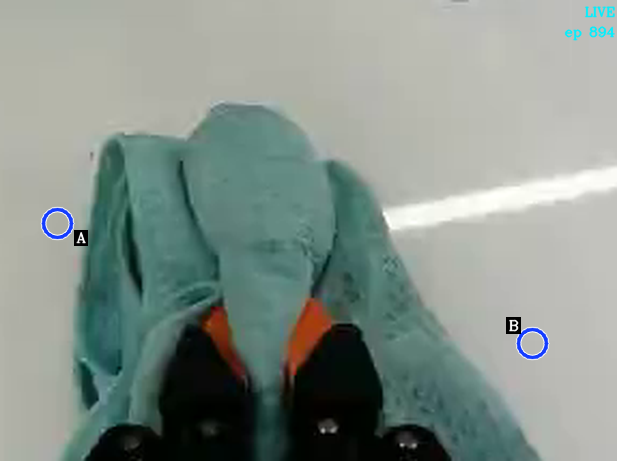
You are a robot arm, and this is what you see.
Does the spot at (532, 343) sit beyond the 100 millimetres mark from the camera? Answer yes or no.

Yes

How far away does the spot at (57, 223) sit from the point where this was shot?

231 millimetres

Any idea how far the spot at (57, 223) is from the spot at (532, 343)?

218 millimetres

